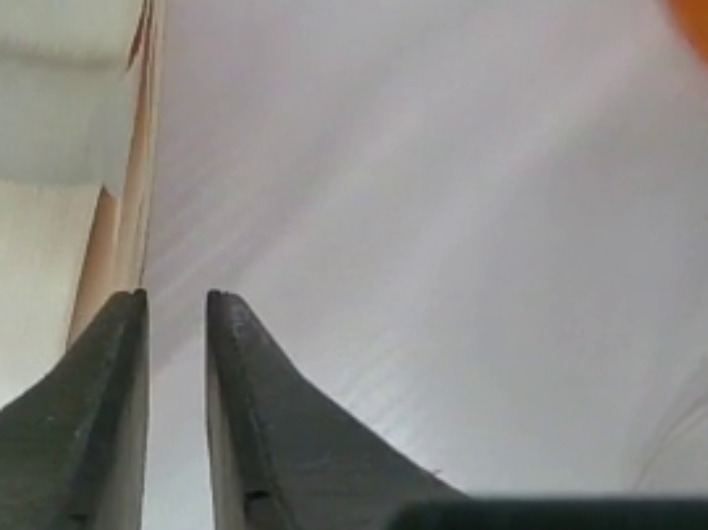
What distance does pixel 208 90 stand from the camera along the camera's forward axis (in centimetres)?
24.7

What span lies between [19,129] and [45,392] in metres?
0.051

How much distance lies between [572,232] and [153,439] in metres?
0.115

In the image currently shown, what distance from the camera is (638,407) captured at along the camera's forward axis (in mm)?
268

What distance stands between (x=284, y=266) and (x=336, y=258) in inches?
0.51

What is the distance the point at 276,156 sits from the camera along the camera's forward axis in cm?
25.0

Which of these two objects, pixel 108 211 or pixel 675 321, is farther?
pixel 675 321

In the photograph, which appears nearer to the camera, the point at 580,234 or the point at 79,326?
the point at 79,326

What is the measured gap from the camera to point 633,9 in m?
0.265

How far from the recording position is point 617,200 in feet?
0.872

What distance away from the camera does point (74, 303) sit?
16.1 centimetres

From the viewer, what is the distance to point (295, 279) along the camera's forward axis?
0.827 feet

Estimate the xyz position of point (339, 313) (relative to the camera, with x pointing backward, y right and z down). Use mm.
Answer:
(-254, -4, 12)

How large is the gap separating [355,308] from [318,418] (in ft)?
0.514

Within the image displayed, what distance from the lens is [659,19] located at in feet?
0.874

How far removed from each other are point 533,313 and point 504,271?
12 mm

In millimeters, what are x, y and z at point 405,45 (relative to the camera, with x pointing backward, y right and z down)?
(-255, 12, -54)

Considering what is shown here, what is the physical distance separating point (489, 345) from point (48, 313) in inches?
5.13

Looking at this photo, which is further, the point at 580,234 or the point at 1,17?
the point at 580,234

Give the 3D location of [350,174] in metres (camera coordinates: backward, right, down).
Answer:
(-0.254, -0.002, -0.022)

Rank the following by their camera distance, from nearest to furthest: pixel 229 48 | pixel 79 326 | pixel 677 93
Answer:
pixel 79 326 < pixel 229 48 < pixel 677 93

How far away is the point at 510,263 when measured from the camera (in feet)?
0.858

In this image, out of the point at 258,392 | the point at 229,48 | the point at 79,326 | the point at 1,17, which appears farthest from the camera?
the point at 229,48
